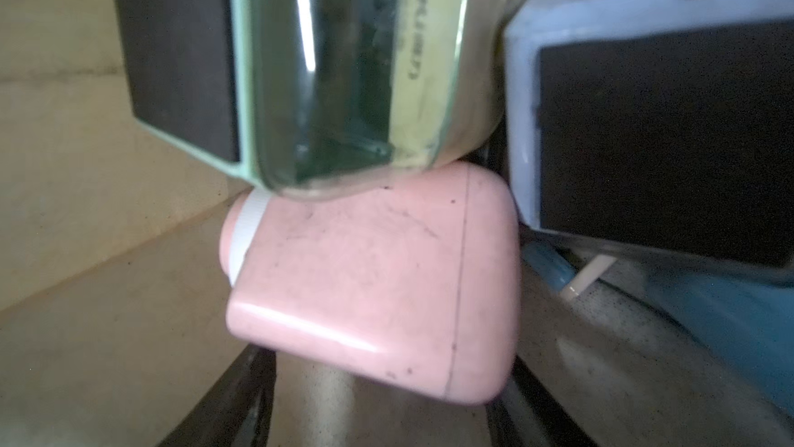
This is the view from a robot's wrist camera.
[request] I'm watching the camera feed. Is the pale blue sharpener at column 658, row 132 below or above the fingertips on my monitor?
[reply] above
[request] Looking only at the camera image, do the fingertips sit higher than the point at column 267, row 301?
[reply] no
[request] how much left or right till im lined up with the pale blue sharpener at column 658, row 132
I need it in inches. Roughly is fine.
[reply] 2 inches to the right
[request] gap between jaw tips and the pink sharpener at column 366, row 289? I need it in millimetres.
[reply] 39 millimetres
